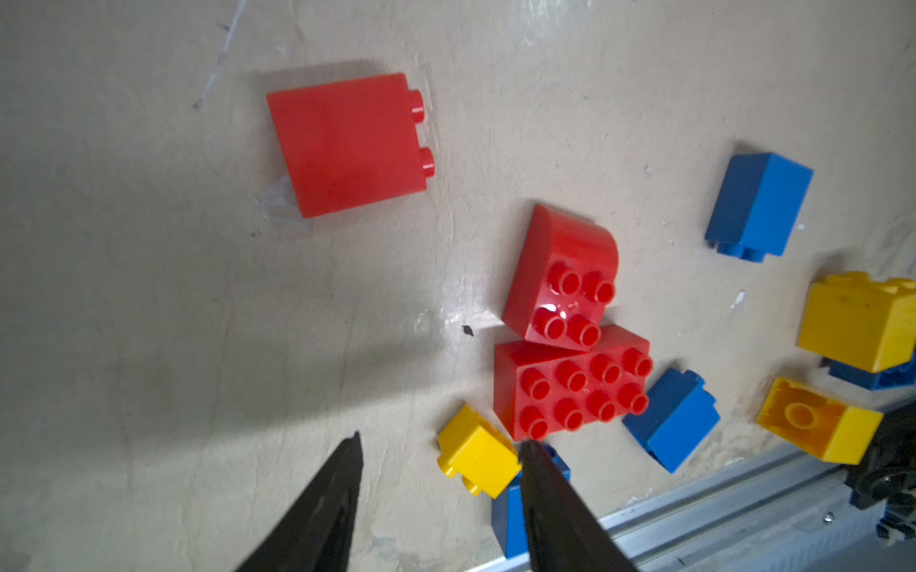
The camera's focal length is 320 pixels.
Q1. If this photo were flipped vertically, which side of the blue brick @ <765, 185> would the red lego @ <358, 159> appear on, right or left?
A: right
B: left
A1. B

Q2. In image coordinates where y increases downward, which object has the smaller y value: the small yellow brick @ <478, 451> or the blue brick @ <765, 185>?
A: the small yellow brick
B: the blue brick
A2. B

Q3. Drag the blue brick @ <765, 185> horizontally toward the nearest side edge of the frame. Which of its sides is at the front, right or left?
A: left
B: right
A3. B

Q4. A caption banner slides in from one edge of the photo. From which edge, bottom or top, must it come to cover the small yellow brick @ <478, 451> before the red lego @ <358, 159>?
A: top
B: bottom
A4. B

